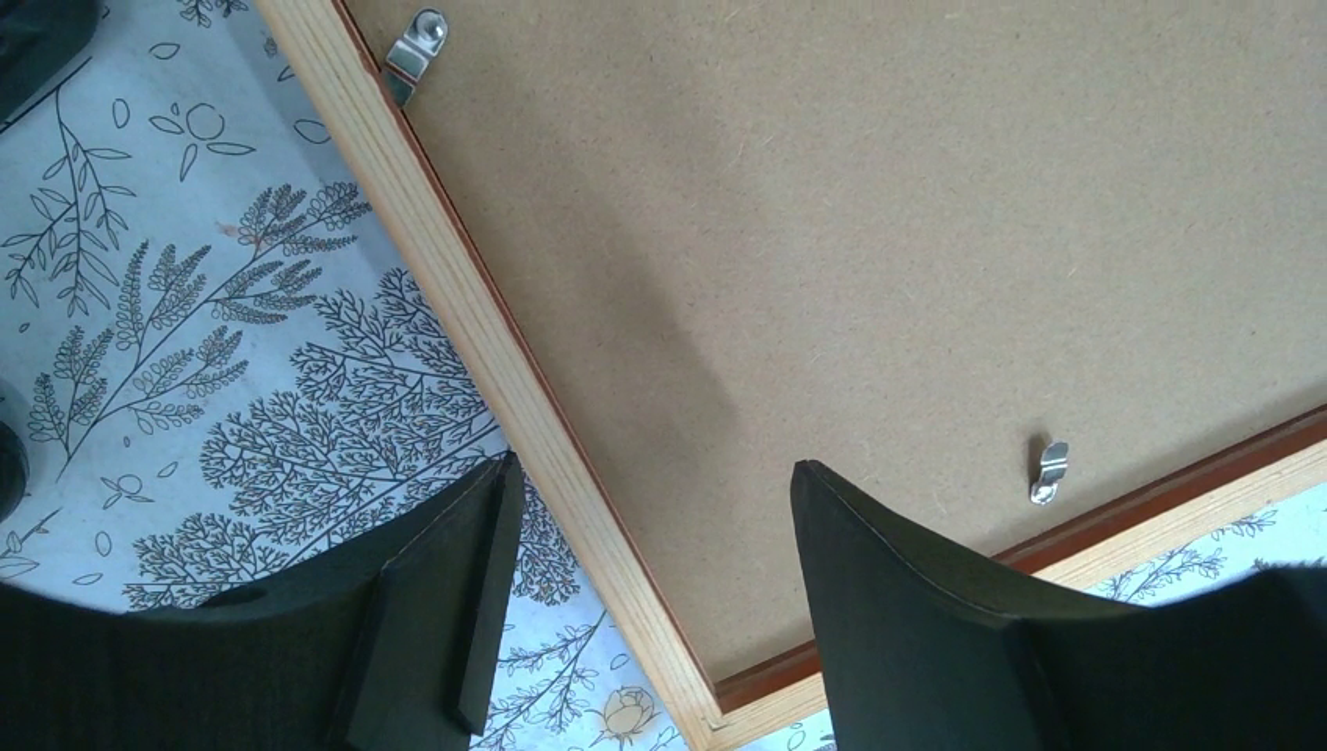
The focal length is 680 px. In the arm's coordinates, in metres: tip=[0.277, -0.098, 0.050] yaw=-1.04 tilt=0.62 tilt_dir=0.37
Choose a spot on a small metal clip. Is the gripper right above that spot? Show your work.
Small metal clip: pixel (1052, 462)
Spot straight below the gripper: (644, 422)
Error right in the picture ~ 0.117 m
Error up in the picture ~ -0.014 m
Picture right, in the arm's axes = (cos(yaw), sin(yaw)) = (cos(-1.04), sin(-1.04)) = (0.506, -0.862)
Picture up, in the arm's axes = (-sin(yaw), cos(yaw)) = (0.862, 0.506)
Move = error right * picture right + error up * picture up = 0.117 * (0.506, -0.862) + (-0.014) * (0.862, 0.506) = (0.047, -0.108) m
Target = tip + move = (0.277, -0.098) + (0.047, -0.108) = (0.324, -0.206) m
Distance to move = sqrt(0.047**2 + (-0.108)**2) = 0.118 m
Lined up (within 0.02 m)? 0.118 >= 0.02, so no
